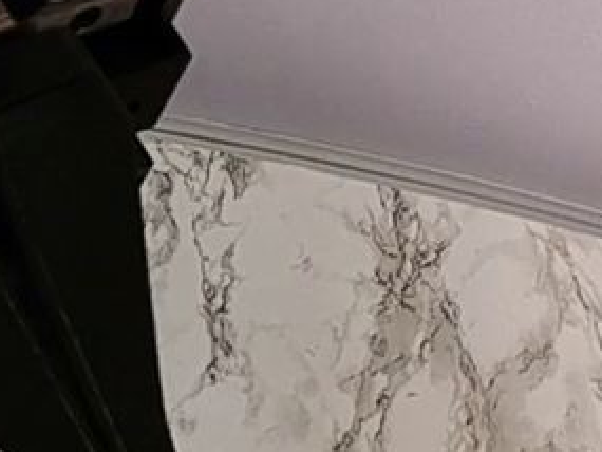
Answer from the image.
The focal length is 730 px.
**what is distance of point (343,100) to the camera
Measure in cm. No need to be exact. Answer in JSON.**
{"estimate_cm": 59}

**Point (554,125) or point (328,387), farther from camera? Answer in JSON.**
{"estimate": "point (554,125)"}

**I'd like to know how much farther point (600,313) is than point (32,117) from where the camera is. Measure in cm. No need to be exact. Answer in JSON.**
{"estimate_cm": 43}

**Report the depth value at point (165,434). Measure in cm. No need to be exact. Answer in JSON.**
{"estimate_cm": 10}

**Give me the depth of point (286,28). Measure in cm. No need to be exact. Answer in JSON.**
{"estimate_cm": 54}

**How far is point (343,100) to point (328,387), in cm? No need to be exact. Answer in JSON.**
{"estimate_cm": 26}

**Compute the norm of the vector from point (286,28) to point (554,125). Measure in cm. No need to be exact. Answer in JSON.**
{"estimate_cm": 24}

